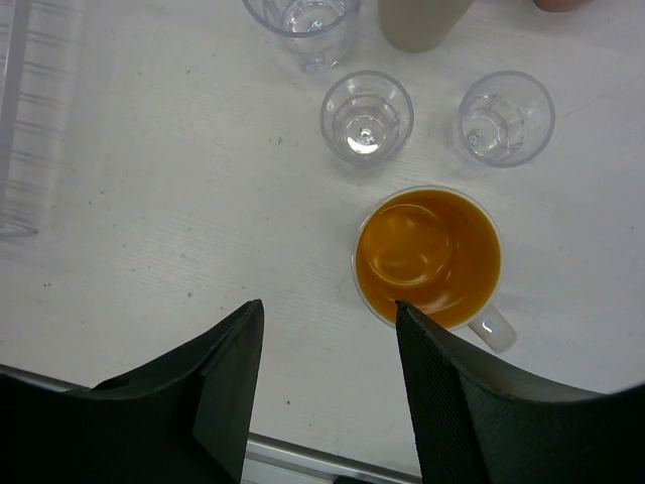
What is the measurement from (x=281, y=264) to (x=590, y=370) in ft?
0.927

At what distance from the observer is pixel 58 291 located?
0.366m

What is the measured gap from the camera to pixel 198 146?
34.5 cm

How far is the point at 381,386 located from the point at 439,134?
0.224m

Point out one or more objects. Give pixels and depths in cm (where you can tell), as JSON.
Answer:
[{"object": "clear glasses", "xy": [367, 116]}, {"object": "white mug", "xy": [428, 257], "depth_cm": 33.2}]

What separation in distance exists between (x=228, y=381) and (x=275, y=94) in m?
0.288

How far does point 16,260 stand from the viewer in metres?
0.366

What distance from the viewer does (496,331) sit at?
1.116 ft

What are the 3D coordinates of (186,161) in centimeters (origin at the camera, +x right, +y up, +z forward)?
(-12.6, 7.6, 34.6)

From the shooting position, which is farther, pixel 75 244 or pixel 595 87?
pixel 75 244

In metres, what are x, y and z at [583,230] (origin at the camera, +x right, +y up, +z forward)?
(0.211, 0.015, 0.328)

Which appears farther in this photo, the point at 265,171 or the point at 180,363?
the point at 265,171

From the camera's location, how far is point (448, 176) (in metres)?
0.332

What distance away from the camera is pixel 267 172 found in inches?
13.48

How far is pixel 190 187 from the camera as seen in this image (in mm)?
348

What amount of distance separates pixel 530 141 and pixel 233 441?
0.292 meters

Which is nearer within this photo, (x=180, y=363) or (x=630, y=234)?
(x=180, y=363)

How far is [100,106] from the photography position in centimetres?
34.7
